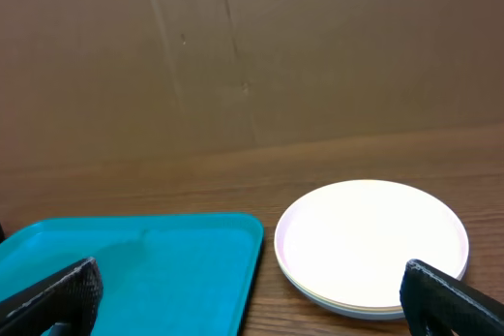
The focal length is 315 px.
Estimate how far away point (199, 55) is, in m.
0.61
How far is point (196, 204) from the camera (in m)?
0.50
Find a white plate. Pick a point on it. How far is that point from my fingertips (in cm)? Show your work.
Where the fingertips would meet: pixel (249, 275), depth ≈ 9.5 cm
White plate: pixel (370, 244), depth ≈ 33.7 cm
Ahead = object depth - fingertip depth = 33.7 - 9.5 = 24.2 cm
Right of the fingertips ≈ 13.1 cm
Down from the fingertips ≈ 5.6 cm
Straight-line distance = √(ahead² + right² + down²) = √(24.2² + 13.1² + 5.6²) = 28.1 cm
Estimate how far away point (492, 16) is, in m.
0.48
